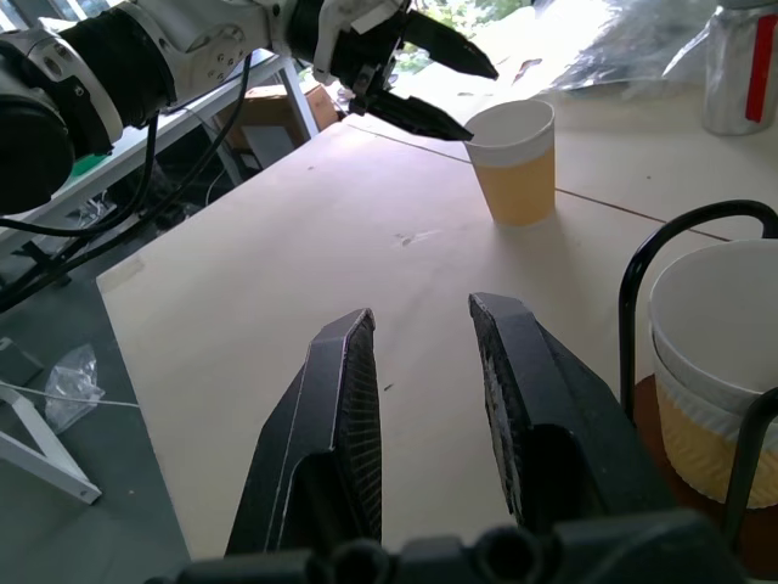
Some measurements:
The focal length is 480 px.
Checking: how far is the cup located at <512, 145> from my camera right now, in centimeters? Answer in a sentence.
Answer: In camera coordinates, the cup located at <512, 145> has a depth of 36.3 centimeters.
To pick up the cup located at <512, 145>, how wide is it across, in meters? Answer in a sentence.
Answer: The width of the cup located at <512, 145> is 0.066 meters.
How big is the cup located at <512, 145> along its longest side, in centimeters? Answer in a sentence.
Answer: Lengthwise, the cup located at <512, 145> comes in at around 10.2 centimeters.
